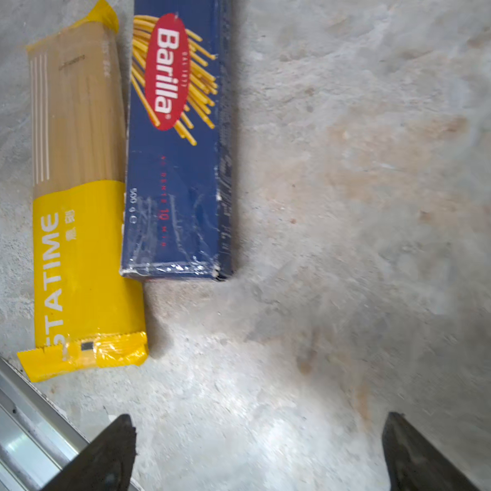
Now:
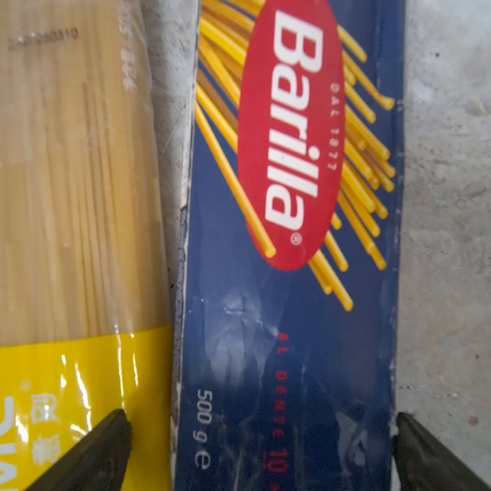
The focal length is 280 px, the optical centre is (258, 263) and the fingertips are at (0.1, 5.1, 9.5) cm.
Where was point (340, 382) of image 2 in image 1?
[190, 175]
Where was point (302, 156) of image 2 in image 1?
[170, 83]
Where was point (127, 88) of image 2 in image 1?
[106, 76]
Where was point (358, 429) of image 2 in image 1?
[200, 197]
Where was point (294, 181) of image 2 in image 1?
[167, 93]
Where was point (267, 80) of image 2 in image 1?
[155, 55]
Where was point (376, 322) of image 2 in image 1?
[208, 150]
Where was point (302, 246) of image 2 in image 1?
[171, 119]
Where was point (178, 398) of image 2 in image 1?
[123, 194]
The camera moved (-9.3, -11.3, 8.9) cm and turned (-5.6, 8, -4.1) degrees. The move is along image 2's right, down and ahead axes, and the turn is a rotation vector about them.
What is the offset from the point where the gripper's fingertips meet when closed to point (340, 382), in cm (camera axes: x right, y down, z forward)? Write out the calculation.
Same point in image 1: (190, 175)
Lens distortion: small
With the camera's turn undone = (190, 175) rotated by (5.6, -8, 4.1) degrees = (151, 132)
Parallax in y = 132 − 382 = -250 px
Pixels from centre = 132 − 263 = -131 px
Depth = (focal length × move down − pixels from centre × move ahead) / parallax = (280 × (-11.3) − (-131) × 8.9) / (-250) = (-3164 − (-1165.9)) / (-250) = -1998.1 / (-250) = 8.0 cm
Right of the camera ≈ 2.3 cm
Down from the camera ≈ 3.2 cm
From the fingertips = (right, down, depth) − fingertips = (2.3, 3.2, 8.0) − (0.1, 5.1, 9.5) = (2.2, -1.9, -1.5) cm
If I closed now, would that point be between the fingertips? no
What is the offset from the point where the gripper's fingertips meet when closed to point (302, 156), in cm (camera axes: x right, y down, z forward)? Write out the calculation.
Same point in image 1: (170, 83)
Lens distortion: small
With the camera's turn undone = (170, 83) rotated by (5.6, -8, 4.1) degrees = (132, 21)
Parallax in x = 132 − 302 = -170 px
Pixels from centre = 132 − 258 = -126 px
Depth = (focal length × move right − pixels from centre × move ahead) / parallax = (280 × (-9.3) − (-126) × 8.9) / (-170) = (-2604 − (-1121.4)) / (-170) = -1482.6 / (-170) = 8.7 cm
Right of the camera ≈ 1.4 cm
Down from the camera ≈ -3.1 cm
From the fingertips = (right, down, depth) − fingertips = (1.4, -3.1, 8.7) − (0.1, 5.1, 9.5) = (1.3, -8.2, -0.8) cm
If I closed now, would that point be between the fingertips? no
